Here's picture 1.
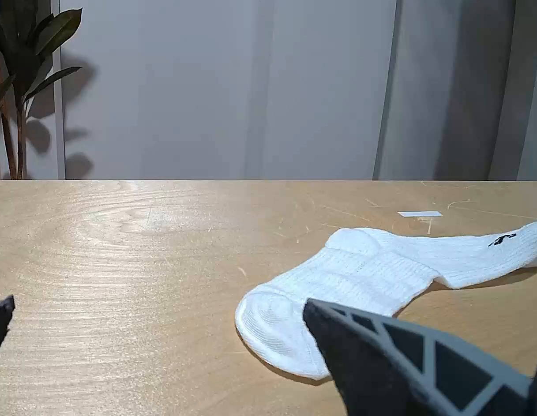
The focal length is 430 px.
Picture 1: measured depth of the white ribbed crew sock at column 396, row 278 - 11.8in.
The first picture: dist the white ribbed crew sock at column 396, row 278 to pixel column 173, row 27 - 63.6in.
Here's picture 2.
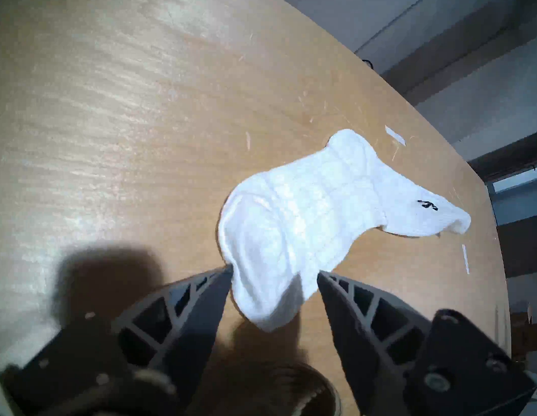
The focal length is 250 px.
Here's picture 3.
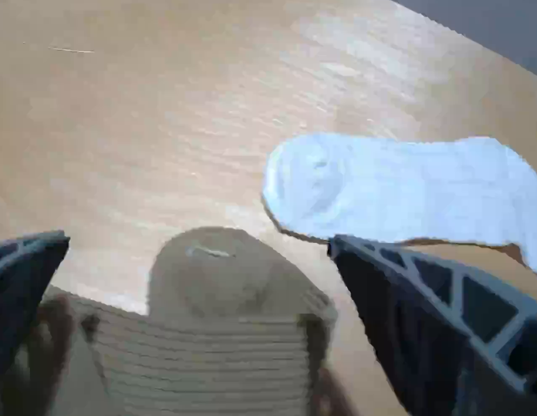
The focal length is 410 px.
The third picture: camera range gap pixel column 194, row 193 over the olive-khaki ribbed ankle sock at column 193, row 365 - 1.7in.
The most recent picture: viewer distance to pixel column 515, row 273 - 9.4in.
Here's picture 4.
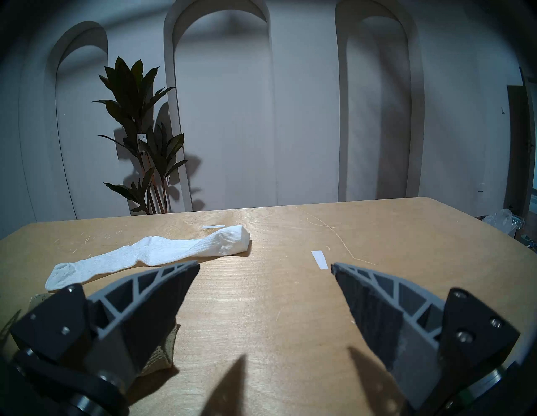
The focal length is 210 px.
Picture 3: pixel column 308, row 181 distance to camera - 8.8in.
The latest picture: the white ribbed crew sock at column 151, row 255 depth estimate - 11.4in.
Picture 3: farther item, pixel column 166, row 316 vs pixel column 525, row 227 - Pixel column 525, row 227.
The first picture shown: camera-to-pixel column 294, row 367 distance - 8.2in.
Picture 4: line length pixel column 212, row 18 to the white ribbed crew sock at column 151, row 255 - 79.0in.
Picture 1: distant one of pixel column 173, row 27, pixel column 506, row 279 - Pixel column 173, row 27.
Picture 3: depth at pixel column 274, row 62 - 11.5in.
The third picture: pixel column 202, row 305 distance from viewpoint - 7.2in.
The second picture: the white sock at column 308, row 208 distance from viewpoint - 6.2in.
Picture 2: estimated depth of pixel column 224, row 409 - 3.8in.
